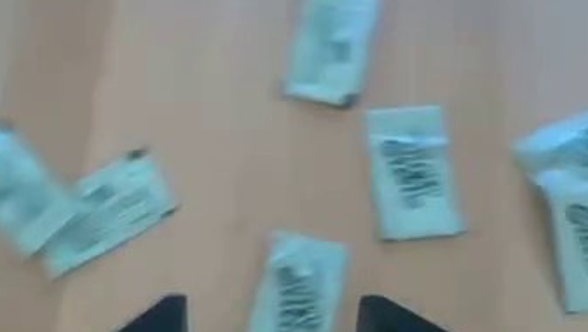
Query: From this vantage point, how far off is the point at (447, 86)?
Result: 11.2 inches
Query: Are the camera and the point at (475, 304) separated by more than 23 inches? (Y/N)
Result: N
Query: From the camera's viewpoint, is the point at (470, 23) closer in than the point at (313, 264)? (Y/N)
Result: N
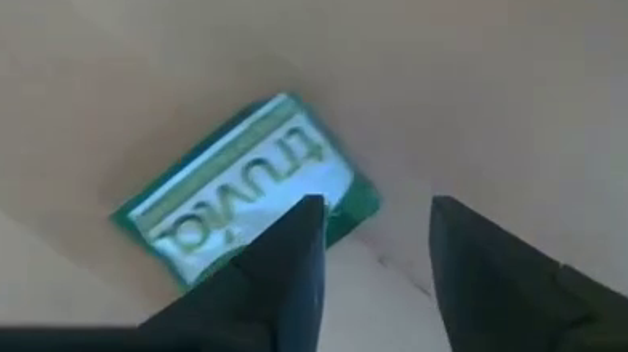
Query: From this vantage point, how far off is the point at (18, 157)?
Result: 4.8 inches
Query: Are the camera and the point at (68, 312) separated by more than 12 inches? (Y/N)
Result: N
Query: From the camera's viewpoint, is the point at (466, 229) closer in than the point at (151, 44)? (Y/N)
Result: Y
